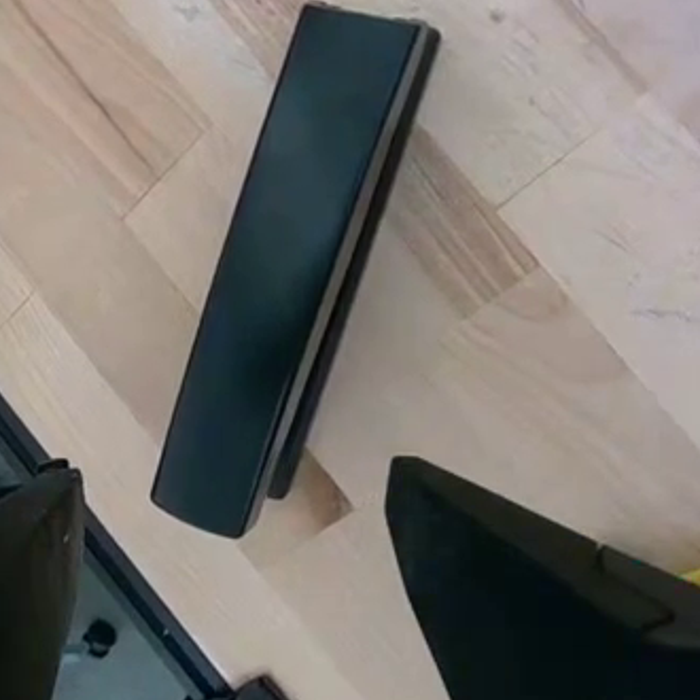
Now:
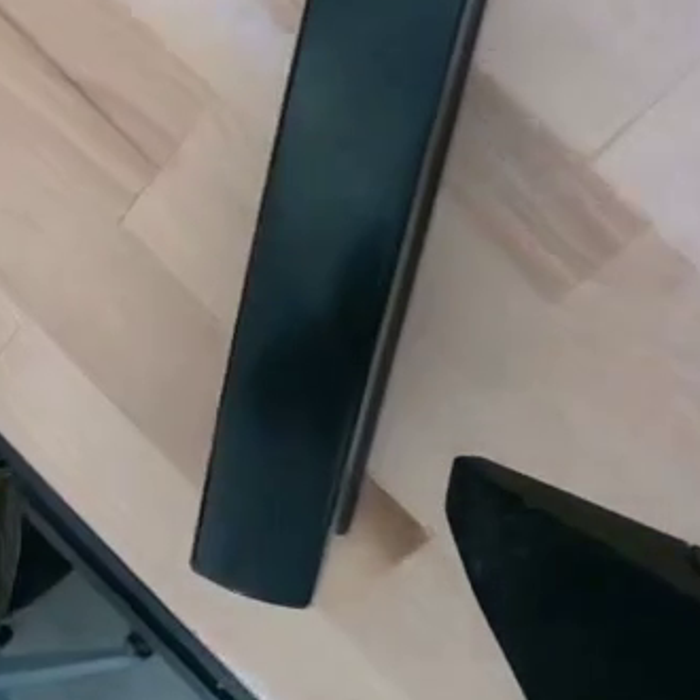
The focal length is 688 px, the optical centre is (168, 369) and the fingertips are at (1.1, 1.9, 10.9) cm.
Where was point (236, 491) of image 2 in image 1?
[191, 448]
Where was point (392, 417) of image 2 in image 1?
[328, 404]
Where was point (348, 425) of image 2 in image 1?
[283, 396]
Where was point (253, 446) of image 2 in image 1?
[209, 413]
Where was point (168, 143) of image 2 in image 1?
[168, 159]
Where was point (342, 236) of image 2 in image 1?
[294, 244]
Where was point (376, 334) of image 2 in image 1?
[311, 327]
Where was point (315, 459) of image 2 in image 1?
[255, 417]
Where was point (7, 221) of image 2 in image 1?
[25, 208]
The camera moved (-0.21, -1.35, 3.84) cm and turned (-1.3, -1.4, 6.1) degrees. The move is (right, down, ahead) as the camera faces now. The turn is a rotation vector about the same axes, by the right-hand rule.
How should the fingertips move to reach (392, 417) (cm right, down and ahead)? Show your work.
Match in image 1: (328, 404)
Lens distortion: small
Corrected for the turn = (328, 404) rotated by (1.3, 1.4, -6.1) degrees = (348, 370)
Parallax in y = 370 - 417 = -47 px
Pixels from centre = 370 - 369 = 1 px
Depth = (focal length · move down - pixels from centre · move ahead) / parallax = (688 · (-1.35) - 1 · 3.84) / (-47) = (-928.8 - 3.84) / (-47) = -932.64 / (-47) = 19.8 cm
Right of the camera = (x - centre x) · depth / focal length = (392 - 168) · 19.8 / 688 = 6.4 cm
Down from the camera = (y - centre y) · depth / focal length = (417 - 369) · 19.8 / 688 = 1.4 cm
From the fingertips = (right, down, depth) - fingertips = (6.4, 1.4, 19.8) - (1.1, 1.9, 10.9) = (5.3, -0.5, 8.9) cm
If I closed now, would that point be between the fingertips? no
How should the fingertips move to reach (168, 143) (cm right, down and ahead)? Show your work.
Match in image 1: (168, 159)
Lens distortion: small
Corrected for the turn = (168, 159) rotated by (1.3, 1.4, -6.1) degrees = (162, 142)
Parallax in x = 162 - 168 = -6 px, too small to triangulate
Depth by eye ≈ 19.4 cm
Right of the camera = (x - centre x) · depth / focal length = (168 - 168) · 19.4 / 688 = 0.0 cm
Down from the camera = (y - centre y) · depth / focal length = (143 - 369) · 19.4 / 688 = -6.4 cm
From the fingertips = (right, down, depth) - fingertips = (0.0, -6.4, 19.4) - (1.1, 1.9, 10.9) = (-1.1, -8.3, 8.5) cm
If I closed now, would that point be between the fingertips? no
